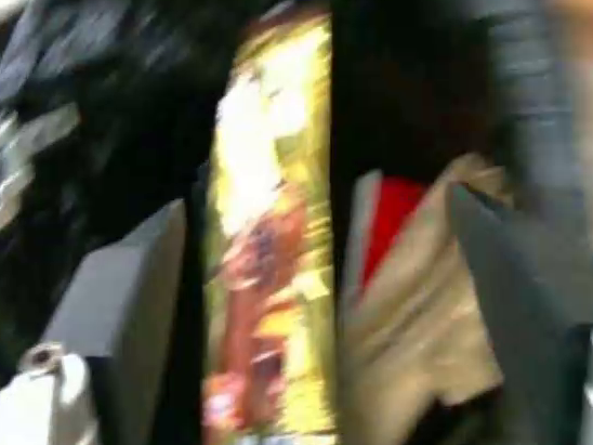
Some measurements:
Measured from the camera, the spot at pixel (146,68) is 28.0cm away.
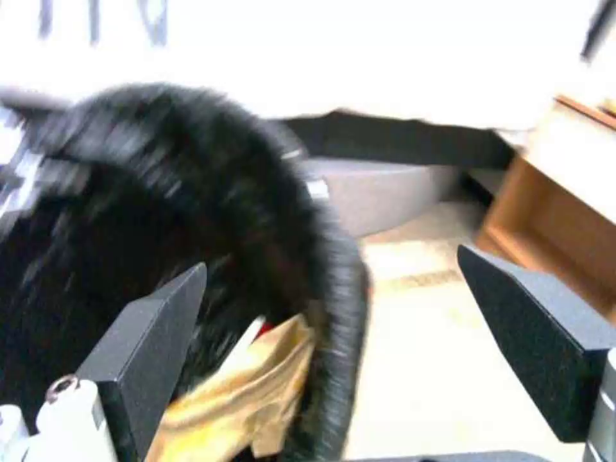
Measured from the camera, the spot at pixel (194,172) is 27.3cm away.
